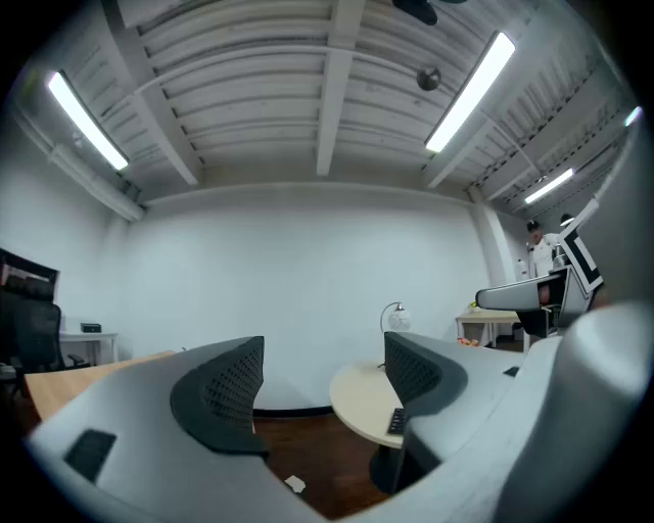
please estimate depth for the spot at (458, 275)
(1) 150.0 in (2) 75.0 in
2
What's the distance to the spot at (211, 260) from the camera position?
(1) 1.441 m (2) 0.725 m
1
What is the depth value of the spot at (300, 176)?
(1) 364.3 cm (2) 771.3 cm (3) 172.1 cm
3
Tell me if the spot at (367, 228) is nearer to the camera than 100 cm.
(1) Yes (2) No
2
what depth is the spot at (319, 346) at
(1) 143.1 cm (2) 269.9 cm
1
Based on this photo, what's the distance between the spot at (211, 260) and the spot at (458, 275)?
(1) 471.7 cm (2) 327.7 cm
2
